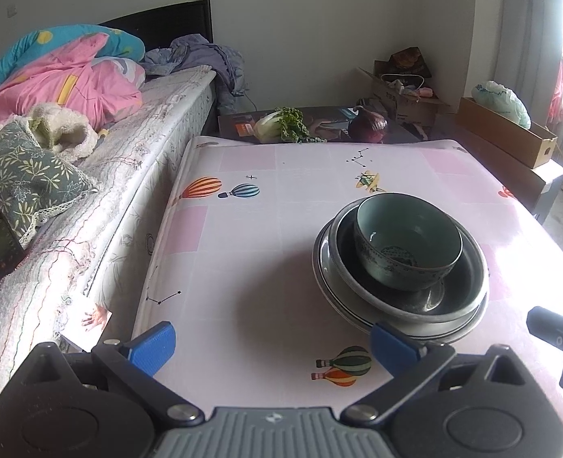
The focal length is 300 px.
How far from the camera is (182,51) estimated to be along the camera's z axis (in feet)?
4.373

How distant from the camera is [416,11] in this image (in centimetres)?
145.2

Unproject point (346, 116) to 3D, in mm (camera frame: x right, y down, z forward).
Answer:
(208, -360, 903)

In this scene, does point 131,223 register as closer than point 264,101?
Yes

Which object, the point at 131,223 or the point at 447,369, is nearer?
the point at 447,369

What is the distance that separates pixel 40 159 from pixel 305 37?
5.762 feet

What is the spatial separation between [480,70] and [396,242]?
5.161 feet

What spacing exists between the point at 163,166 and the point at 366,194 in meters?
0.491

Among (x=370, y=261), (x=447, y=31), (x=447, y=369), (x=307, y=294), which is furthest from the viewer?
(x=447, y=31)

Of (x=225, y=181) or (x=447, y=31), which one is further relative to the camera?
(x=447, y=31)

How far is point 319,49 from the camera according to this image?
1.669 meters

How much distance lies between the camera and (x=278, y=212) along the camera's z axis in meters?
0.421

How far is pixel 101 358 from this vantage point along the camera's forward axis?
0.074 meters

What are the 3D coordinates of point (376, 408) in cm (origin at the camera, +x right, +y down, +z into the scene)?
(2.2, 4.0, 5.8)

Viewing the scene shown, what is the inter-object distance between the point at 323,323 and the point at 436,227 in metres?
0.162

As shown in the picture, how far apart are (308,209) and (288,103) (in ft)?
5.440

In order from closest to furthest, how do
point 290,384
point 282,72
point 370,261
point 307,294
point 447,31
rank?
1. point 290,384
2. point 370,261
3. point 307,294
4. point 447,31
5. point 282,72

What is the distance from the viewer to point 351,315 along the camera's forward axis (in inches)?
9.70

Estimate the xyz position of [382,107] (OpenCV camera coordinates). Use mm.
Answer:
(622, -756, 1685)

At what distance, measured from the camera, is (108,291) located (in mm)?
381

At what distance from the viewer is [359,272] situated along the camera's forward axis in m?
0.277

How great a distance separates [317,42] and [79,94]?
5.059ft

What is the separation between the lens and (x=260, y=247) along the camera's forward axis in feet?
1.201
